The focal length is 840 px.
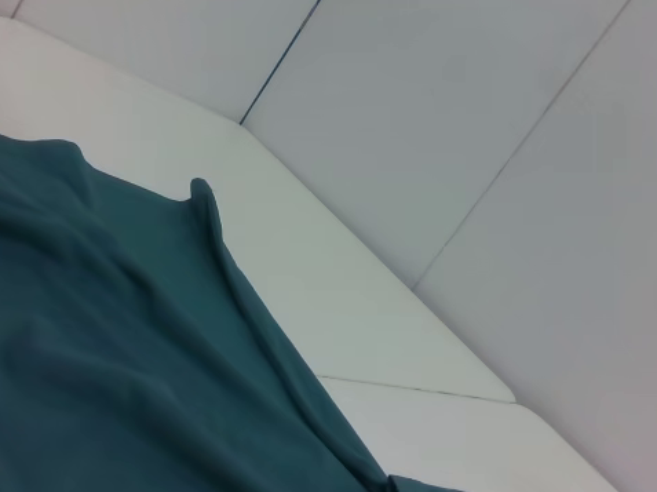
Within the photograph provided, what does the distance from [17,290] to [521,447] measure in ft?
1.62

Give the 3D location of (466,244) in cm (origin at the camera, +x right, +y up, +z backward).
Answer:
(16.1, 0.2, -99.7)

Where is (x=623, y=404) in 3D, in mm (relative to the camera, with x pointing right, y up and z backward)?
(290, -156, -857)

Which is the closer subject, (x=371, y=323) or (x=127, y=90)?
(x=371, y=323)

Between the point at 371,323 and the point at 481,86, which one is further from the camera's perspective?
the point at 481,86

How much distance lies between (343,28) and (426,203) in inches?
11.88

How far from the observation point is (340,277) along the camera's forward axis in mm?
881

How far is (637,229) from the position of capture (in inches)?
34.64

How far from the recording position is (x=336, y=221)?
3.576ft

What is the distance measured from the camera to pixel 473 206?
39.38 inches

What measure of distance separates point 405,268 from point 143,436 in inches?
26.31

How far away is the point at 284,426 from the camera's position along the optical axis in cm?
49.1

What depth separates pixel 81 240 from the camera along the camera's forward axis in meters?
0.51

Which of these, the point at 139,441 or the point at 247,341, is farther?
the point at 247,341

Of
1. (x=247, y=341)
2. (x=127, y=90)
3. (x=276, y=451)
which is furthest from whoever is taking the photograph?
(x=127, y=90)

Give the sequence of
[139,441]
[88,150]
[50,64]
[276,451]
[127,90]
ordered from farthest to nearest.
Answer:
1. [127,90]
2. [50,64]
3. [88,150]
4. [276,451]
5. [139,441]

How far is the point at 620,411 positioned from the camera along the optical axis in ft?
2.81

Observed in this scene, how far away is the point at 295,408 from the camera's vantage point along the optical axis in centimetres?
53.6

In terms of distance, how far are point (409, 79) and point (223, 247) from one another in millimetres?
506

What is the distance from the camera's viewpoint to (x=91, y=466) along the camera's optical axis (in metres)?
0.36

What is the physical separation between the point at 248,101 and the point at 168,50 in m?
0.18

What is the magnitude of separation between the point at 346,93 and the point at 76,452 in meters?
0.85

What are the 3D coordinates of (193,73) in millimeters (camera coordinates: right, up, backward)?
(-186, 238, -1146)
